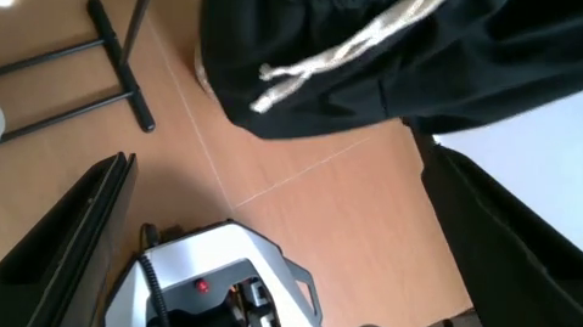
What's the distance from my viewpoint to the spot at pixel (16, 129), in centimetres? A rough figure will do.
That's 96 centimetres.
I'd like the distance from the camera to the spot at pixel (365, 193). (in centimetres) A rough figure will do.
155 centimetres from the camera.
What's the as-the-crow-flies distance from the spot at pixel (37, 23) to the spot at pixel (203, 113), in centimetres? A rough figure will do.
About 52 centimetres.
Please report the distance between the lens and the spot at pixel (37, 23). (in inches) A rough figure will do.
Approximately 40 inches.
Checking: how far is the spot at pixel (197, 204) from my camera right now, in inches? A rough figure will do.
About 47 inches.
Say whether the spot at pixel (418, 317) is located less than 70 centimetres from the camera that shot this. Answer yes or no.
No.
